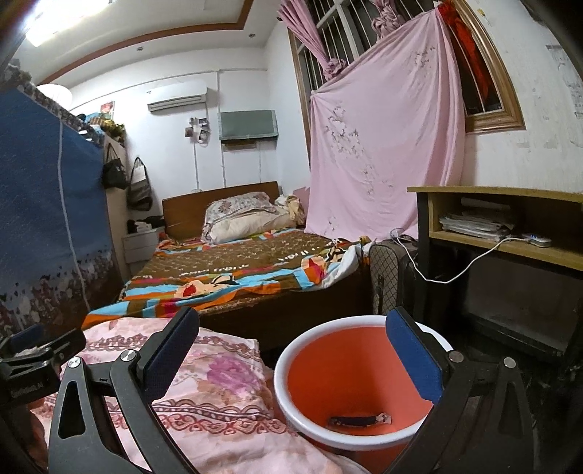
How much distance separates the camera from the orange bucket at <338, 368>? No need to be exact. Judging by eye, the orange bucket at <338, 368> is 39 centimeters from the camera.
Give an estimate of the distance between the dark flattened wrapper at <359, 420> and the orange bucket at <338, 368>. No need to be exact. The actual distance between the dark flattened wrapper at <359, 420> and the orange bucket at <338, 368> is close to 19 centimeters.
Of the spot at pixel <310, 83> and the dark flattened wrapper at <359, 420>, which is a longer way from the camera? From the camera's viewpoint, the farther of the spot at pixel <310, 83> and the dark flattened wrapper at <359, 420> is the spot at pixel <310, 83>.
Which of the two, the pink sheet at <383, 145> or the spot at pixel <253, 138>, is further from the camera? As for the pink sheet at <383, 145> and the spot at pixel <253, 138>, the farther away is the spot at pixel <253, 138>.
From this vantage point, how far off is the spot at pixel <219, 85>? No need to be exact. Relative to the camera, the spot at pixel <219, 85> sits at a depth of 234 centimeters.
